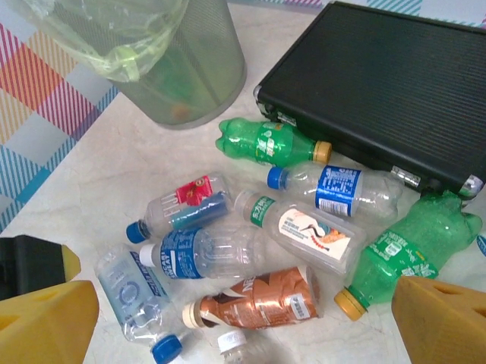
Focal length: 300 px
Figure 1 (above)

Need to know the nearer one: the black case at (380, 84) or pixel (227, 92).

the black case at (380, 84)

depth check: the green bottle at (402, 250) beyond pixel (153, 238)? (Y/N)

N

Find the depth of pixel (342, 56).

40.5 centimetres

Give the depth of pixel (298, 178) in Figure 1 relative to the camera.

36.2 centimetres

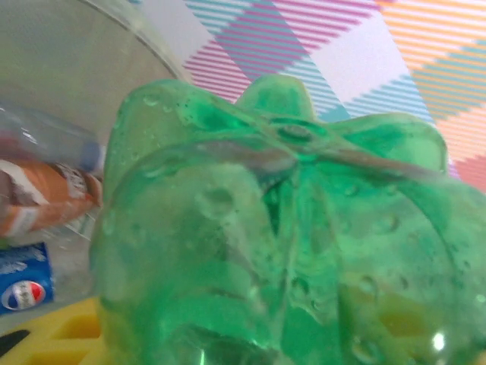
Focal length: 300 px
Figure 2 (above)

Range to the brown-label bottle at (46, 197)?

23.5 centimetres

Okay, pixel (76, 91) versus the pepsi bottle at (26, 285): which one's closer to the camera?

the pepsi bottle at (26, 285)

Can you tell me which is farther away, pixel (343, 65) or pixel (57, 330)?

pixel (343, 65)

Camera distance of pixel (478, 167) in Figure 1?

29.1 centimetres

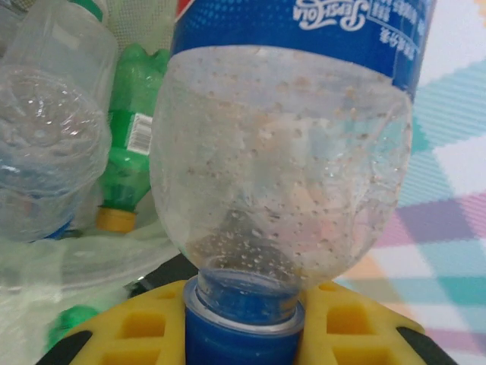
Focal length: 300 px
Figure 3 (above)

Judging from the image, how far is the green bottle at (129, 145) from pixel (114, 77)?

6.3 centimetres

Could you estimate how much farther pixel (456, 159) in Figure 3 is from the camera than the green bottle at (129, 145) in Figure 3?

14.9 centimetres

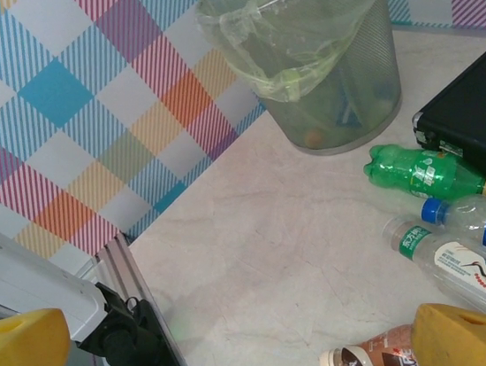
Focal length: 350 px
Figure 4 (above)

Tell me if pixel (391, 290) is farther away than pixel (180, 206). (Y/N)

N

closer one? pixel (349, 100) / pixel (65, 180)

pixel (349, 100)

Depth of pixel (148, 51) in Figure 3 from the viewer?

29.4 centimetres

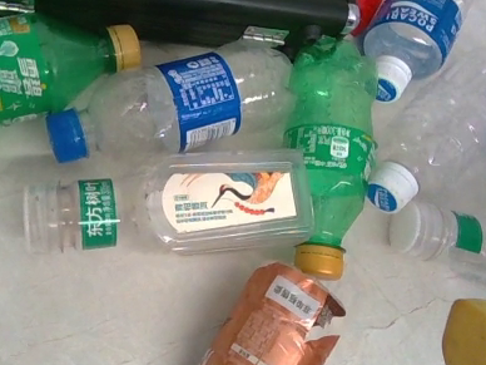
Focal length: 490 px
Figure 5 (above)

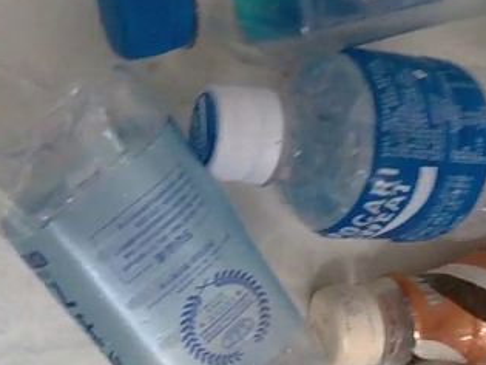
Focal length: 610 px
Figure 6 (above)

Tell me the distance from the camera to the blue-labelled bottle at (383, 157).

18.3 centimetres

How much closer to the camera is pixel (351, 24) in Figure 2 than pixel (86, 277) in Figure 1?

13.0 centimetres

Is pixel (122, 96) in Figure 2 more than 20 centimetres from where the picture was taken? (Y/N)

Y

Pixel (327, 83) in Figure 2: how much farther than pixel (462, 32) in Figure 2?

8.3 centimetres

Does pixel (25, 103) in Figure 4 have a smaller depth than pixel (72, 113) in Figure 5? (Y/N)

N

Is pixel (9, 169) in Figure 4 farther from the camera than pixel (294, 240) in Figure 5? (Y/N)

Y

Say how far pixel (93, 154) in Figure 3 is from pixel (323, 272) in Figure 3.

12.3 centimetres

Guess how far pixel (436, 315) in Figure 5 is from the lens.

38.4 centimetres

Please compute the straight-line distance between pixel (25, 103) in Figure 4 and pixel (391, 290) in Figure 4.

62.9 centimetres

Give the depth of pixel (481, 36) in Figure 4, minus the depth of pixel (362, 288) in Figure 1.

30.7 centimetres

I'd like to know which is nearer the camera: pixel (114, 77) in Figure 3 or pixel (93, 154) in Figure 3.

pixel (93, 154) in Figure 3

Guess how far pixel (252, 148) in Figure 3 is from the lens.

6.1 centimetres

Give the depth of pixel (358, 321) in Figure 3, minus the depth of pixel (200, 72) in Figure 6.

-15.4 centimetres

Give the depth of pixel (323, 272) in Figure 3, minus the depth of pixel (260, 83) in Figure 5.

-24.2 centimetres

